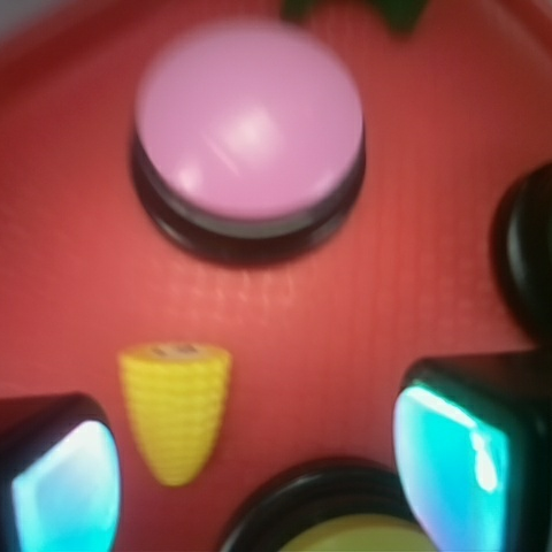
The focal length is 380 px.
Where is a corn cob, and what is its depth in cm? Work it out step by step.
Pixel: (176, 407)
Edge pixels: (128, 414), (223, 414)
Size in pixels = 223 - 128 = 95 px
True size: about 2.9 cm
Distance = focal length * true size / size in pixels = 380 * 2.9 / 95 = 11.6 cm
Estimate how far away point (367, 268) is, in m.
0.15
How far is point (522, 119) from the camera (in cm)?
16.6
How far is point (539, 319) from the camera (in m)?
0.14
